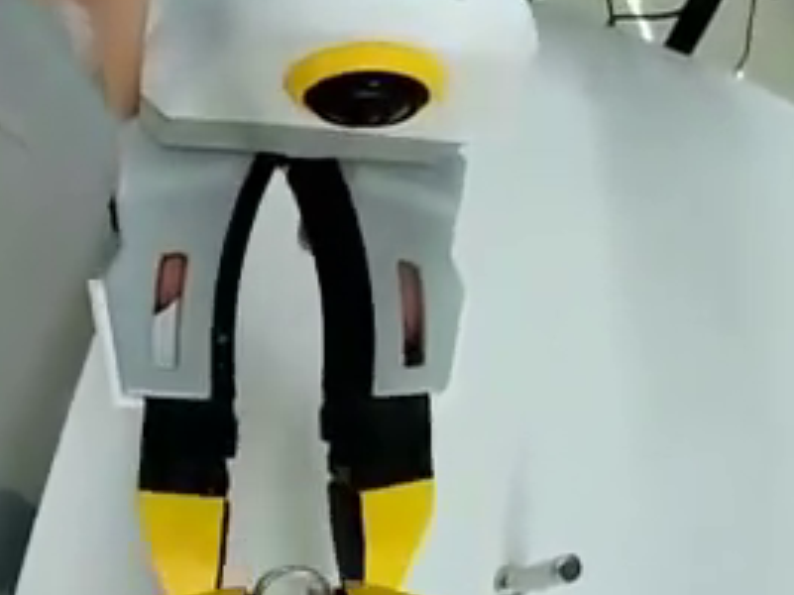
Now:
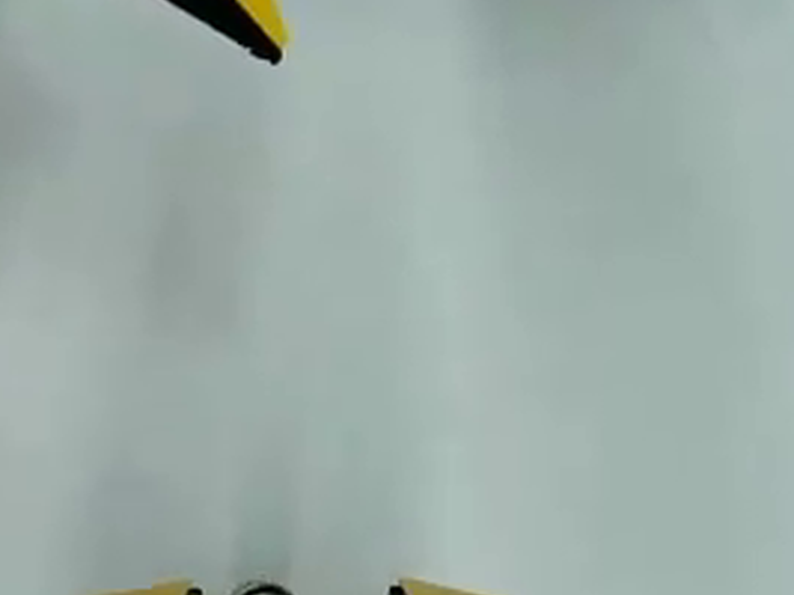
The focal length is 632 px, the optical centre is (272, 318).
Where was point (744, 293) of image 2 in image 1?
[775, 395]
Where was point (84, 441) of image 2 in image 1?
hidden
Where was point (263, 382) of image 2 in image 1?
[496, 447]
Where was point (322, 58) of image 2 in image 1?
[512, 216]
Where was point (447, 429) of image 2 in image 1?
[598, 479]
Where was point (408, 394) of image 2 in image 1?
[577, 457]
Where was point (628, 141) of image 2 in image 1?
[705, 285]
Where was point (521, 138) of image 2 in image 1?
[639, 284]
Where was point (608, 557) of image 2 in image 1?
[686, 562]
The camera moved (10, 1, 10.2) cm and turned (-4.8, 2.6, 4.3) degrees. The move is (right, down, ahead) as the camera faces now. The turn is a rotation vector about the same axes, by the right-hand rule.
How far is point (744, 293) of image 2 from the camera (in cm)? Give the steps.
Match in image 1: (775, 395)
Lens distortion: too large to triangulate
Depth by eye ≈ 21.8 cm
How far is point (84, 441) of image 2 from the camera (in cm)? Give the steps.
Match in image 1: hidden, so can't triangulate
Depth by eye ≈ 18.0 cm
